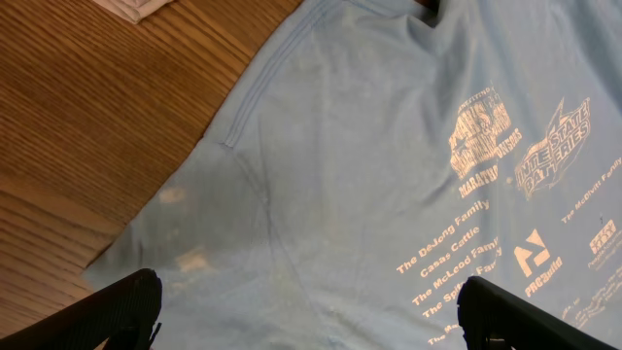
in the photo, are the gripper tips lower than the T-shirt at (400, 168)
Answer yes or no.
yes
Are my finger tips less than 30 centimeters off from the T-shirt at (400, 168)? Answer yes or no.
yes
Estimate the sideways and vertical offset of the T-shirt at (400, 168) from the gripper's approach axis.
right by 7.7 centimeters and down by 4.3 centimeters
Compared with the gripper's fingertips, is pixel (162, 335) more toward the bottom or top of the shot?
bottom
